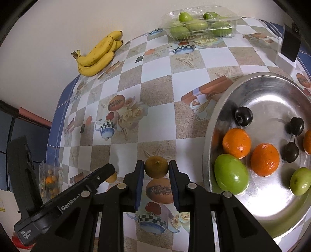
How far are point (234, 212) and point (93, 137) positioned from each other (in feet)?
0.964

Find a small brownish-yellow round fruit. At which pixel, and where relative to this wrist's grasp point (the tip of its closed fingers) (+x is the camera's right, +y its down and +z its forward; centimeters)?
[156,167], offset (0.1, -0.3, -1.6)

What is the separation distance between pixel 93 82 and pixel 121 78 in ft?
0.511

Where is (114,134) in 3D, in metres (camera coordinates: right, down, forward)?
(-0.081, 0.001, 0.230)

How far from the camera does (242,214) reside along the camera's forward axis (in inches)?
1.76

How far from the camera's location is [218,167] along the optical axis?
0.106m

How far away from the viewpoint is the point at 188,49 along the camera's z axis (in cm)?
20.3

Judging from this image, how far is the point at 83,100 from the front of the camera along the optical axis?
34.1 centimetres

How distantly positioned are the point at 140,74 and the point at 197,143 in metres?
0.191

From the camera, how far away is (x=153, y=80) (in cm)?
21.8

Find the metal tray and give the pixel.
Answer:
(253, 83)

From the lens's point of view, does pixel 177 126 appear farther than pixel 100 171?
Yes

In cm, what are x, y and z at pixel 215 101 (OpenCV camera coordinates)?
(9.1, -4.8, 15.7)

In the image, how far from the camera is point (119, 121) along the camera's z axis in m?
0.230

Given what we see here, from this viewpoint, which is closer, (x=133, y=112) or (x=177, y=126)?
(x=177, y=126)

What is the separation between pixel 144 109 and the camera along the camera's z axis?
0.211m

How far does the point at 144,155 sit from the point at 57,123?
0.526 m

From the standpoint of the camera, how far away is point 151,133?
193mm

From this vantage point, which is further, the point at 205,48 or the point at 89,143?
the point at 89,143
